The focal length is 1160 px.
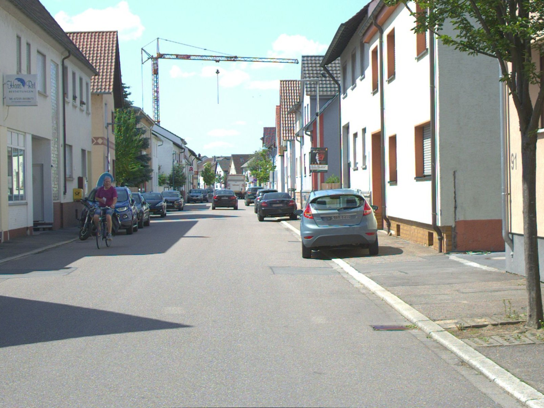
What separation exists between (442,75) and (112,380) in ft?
54.2

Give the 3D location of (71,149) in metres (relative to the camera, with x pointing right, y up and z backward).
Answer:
(-7.73, 2.09, -44.84)

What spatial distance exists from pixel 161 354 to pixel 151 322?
100 inches

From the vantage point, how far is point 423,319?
13585 millimetres

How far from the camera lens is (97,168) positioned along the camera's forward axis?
52804 millimetres

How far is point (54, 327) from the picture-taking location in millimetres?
12833

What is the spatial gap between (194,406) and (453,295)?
8.50 m

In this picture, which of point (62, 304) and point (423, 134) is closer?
point (62, 304)

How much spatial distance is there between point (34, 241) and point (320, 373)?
81.1 ft

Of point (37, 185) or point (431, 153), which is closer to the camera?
point (431, 153)

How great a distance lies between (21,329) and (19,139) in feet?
74.4

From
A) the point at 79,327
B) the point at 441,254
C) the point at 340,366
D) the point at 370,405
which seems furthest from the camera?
the point at 441,254

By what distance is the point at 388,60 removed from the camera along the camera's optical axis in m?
35.2

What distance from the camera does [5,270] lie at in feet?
74.3

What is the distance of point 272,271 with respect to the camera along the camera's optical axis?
2134cm

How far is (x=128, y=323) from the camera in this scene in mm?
13312

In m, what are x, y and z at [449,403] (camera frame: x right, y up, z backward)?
(1.29, -1.44, -8.47)

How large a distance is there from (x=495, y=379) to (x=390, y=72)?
26437mm

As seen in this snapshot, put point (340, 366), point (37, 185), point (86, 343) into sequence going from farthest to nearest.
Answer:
point (37, 185)
point (86, 343)
point (340, 366)

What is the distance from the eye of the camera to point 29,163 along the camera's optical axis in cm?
3631

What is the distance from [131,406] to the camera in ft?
26.8

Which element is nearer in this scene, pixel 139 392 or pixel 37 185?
pixel 139 392

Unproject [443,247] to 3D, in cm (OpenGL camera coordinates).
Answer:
(382, -96, -2603)
